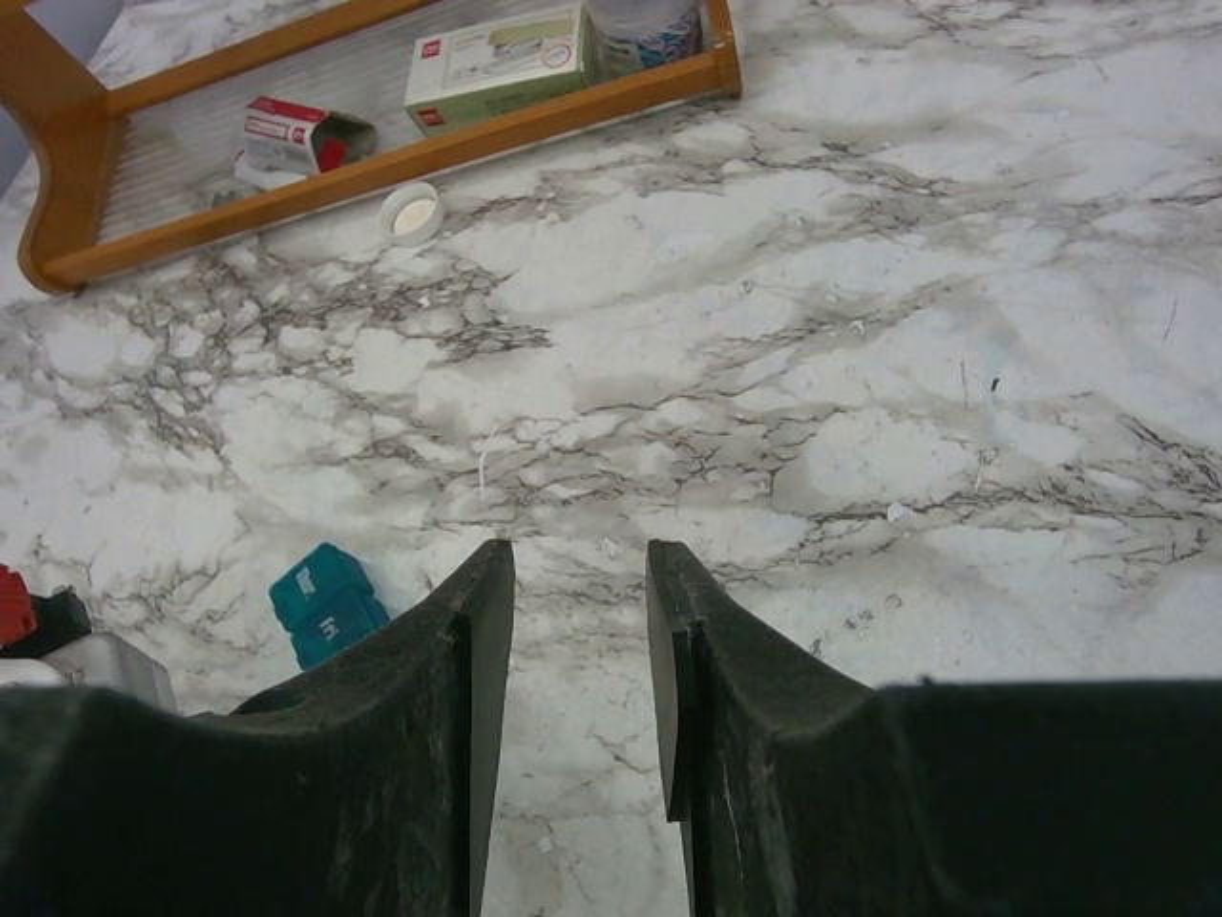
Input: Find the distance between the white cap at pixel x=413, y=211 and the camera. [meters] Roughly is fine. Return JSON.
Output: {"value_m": 0.46}
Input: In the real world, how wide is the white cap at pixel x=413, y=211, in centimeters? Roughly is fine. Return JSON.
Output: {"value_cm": 4}
